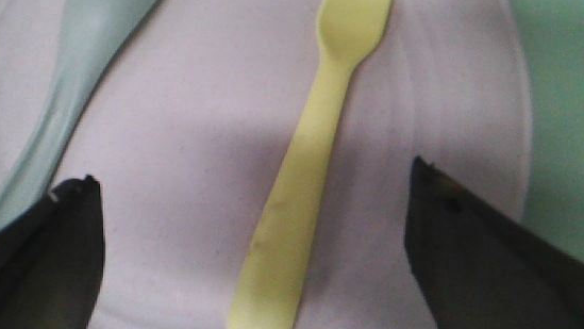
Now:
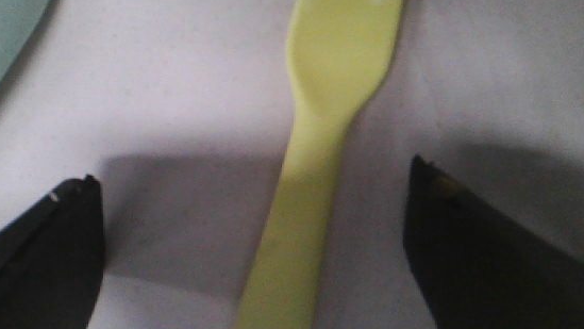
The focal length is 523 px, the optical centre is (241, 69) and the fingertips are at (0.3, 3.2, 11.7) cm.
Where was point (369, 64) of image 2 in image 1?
[368, 32]
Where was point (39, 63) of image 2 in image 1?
[156, 22]
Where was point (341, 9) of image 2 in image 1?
out of view
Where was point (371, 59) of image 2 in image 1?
[371, 28]
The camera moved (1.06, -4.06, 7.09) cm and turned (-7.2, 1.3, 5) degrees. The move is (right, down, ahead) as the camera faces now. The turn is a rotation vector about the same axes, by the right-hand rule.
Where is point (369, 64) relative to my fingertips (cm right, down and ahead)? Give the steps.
Match in image 1: (368, 32)
Lens distortion: small
Without the rotation = (368, 32) rotated by (7.2, -1.3, -5) degrees = (351, -45)
Parallax in y = -45 - 64 = -109 px
Pixels from centre = -45 - 69 = -114 px
Depth = (focal length * move down - pixels from centre * move ahead) / parallax = (523 * (-4.06) - (-114) * 7.09) / (-109) = (-2123.38 - (-808.26)) / (-109) = -1315.12 / (-109) = 12.1 cm
Right of the camera = (x - centre x) * depth / focal length = (369 - 241) * 12.1 / 523 = 3.0 cm
Down from the camera = (y - centre y) * depth / focal length = (64 - 69) * 12.1 / 523 = -0.1 cm
Offset = (right, down, depth) - fingertips = (3.0, -0.1, 12.1) - (0.3, 3.2, 11.7) = (2.7, -3.3, 0.4) cm
Would closing now pinch that exact spot? no
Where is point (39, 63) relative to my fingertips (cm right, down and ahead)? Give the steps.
Match in image 1: (156, 22)
Lens distortion: small
Without the rotation = (156, 22) rotated by (7.2, -1.3, -5) degrees = (135, -37)
Parallax in y = -37 - 63 = -100 px
Pixels from centre = -37 - 69 = -106 px
Depth = (focal length * move down - pixels from centre * move ahead) / parallax = (523 * (-4.06) - (-106) * 7.09) / (-100) = (-2123.38 - (-751.54)) / (-100) = -1371.84 / (-100) = 13.7 cm
Right of the camera = (x - centre x) * depth / focal length = (39 - 241) * 13.7 / 523 = -5.3 cm
Down from the camera = (y - centre y) * depth / focal length = (63 - 69) * 13.7 / 523 = -0.2 cm
Offset = (right, down, depth) - fingertips = (-5.3, -0.2, 13.7) - (0.3, 3.2, 11.7) = (-5.6, -3.4, 2.0) cm
Would closing now pinch that exact spot? no
